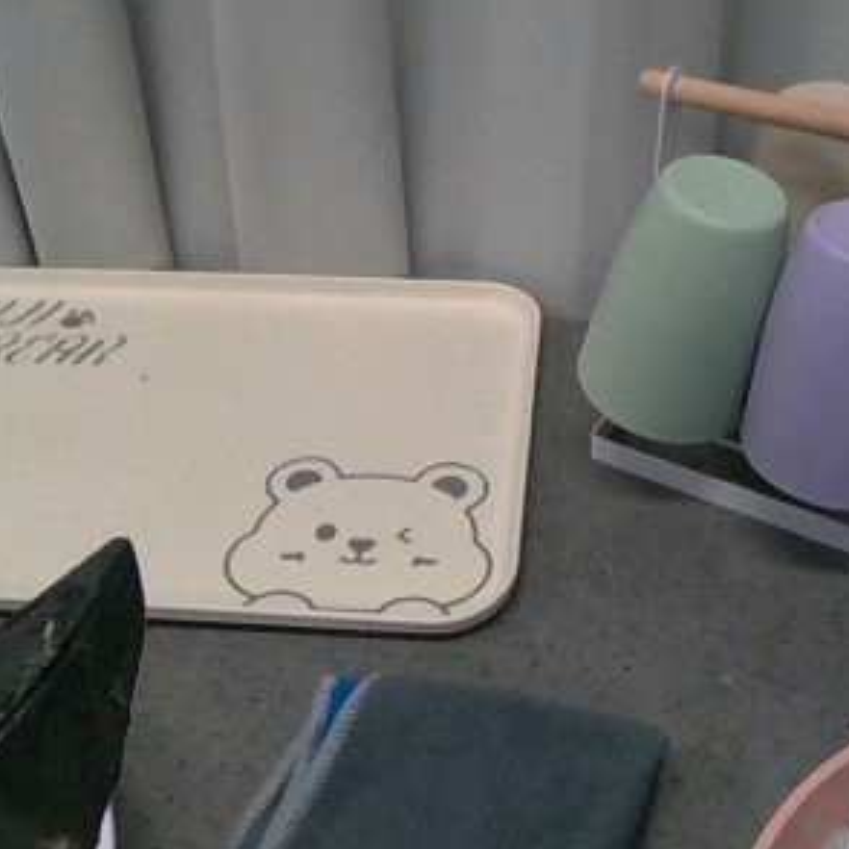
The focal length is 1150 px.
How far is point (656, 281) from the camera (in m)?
0.464
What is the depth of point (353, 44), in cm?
60.5
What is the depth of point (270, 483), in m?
0.552
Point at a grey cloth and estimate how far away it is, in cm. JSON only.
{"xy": [443, 830], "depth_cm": 37.3}
